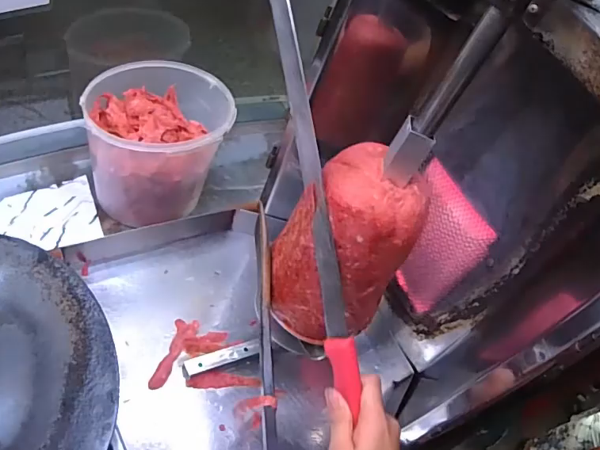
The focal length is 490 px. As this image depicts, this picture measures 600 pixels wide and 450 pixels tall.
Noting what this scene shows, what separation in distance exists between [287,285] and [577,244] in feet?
0.897

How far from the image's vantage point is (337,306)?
0.414 m

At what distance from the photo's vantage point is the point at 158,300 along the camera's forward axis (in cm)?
61.3

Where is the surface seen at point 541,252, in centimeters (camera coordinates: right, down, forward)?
(23.0, 1.8, 42.7)

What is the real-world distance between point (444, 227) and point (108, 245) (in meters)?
0.440

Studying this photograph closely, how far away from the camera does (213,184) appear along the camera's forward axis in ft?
2.781

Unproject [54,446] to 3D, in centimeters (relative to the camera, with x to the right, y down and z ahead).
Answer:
(-22.2, 18.7, 36.0)

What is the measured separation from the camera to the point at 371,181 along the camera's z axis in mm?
393

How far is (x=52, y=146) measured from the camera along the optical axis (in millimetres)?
764

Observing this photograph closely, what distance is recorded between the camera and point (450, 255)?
517mm

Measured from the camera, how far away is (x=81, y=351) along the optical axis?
1.380ft

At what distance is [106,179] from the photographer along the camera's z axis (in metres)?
0.672

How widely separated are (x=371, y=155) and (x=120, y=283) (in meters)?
0.381

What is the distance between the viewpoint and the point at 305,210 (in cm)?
41.8

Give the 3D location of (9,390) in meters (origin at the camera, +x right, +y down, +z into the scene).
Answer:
(-0.274, 0.141, 0.379)
